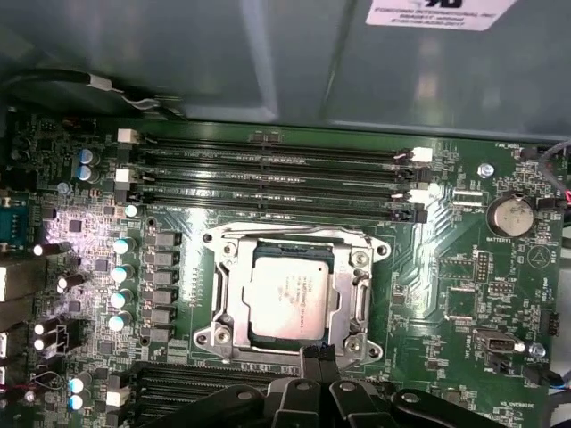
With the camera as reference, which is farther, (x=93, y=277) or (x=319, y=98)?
(x=93, y=277)

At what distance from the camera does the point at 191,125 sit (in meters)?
0.192

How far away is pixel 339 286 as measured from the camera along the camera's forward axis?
183mm

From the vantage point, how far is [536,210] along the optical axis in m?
0.187

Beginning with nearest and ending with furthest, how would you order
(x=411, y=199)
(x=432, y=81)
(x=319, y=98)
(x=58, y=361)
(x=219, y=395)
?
(x=219, y=395) → (x=432, y=81) → (x=319, y=98) → (x=411, y=199) → (x=58, y=361)

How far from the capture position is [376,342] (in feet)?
0.627

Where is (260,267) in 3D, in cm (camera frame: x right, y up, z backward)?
(-1.2, -2.5, -18.5)

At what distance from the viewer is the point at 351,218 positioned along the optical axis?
0.188 metres

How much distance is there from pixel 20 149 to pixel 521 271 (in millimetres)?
281

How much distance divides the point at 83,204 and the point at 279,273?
0.116 meters

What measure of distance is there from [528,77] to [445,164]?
0.077 metres

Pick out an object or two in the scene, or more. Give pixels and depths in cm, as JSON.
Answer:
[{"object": "chip", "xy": [287, 300], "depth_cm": 18.4}]

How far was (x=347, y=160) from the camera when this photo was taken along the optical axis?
0.187m

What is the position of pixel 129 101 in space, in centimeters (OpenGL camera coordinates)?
(-7.3, 5.7, -16.7)

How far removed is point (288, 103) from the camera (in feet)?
0.518

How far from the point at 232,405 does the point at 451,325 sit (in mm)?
140

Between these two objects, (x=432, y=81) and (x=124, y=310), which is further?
(x=124, y=310)

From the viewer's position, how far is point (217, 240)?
0.626ft
